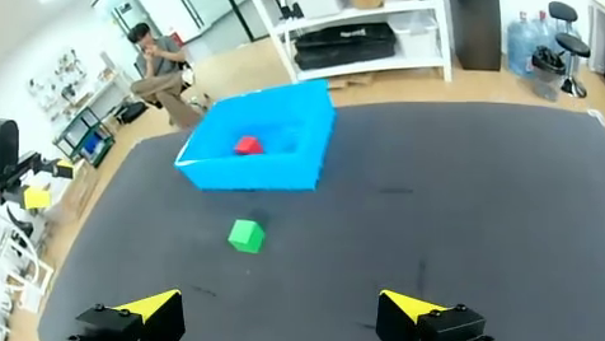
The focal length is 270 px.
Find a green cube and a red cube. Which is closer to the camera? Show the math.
Green cube: at (247, 234), depth ≈ 32.2 cm
Red cube: at (247, 143), depth ≈ 42.2 cm
Comparison: 32.2 < 42.2
Closer to the camera: green cube
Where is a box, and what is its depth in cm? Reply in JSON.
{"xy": [259, 173], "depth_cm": 35.7}
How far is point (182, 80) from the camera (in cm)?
190.0
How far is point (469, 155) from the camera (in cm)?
29.2
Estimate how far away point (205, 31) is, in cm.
321.6
